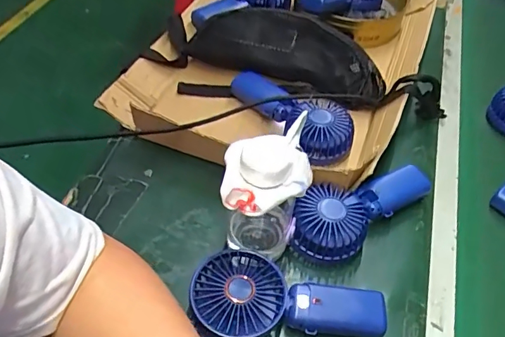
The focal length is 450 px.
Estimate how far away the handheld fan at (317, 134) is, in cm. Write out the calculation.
Endpoints: (241, 72), (341, 160)
Physical size ≈ 17.6 cm
Apparent size = √((341 - 241)² + (160 - 72)²) = 133 px
Depth = focal length × physical size / apparent size = 450 × 17.6 / 133 = 59.5 cm
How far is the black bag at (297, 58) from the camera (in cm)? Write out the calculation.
Endpoints: (189, 40), (386, 90)
Physical size ≈ 28.4 cm
Apparent size = √((386 - 189)² + (90 - 40)²) = 203 px
Depth = focal length × physical size / apparent size = 450 × 28.4 / 203 = 63.0 cm
